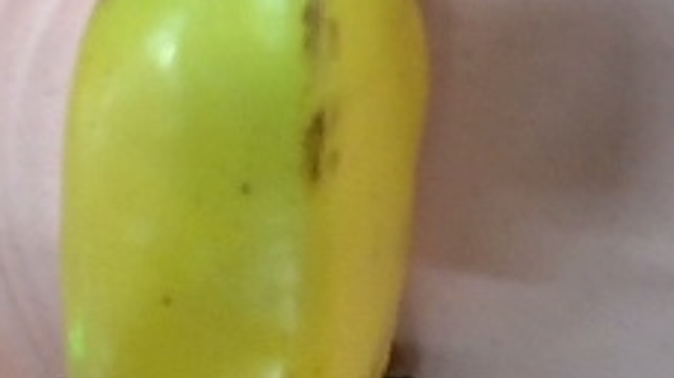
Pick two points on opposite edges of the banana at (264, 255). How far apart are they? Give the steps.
Actual size ≈ 3.9 cm
Endpoints: (60, 235), (407, 270)
Size in pixels = sqrt((407 - 60)^2 + (270 - 235)^2) = 349 px
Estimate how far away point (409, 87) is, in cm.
12.4
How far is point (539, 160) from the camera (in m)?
0.143
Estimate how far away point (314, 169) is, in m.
0.114
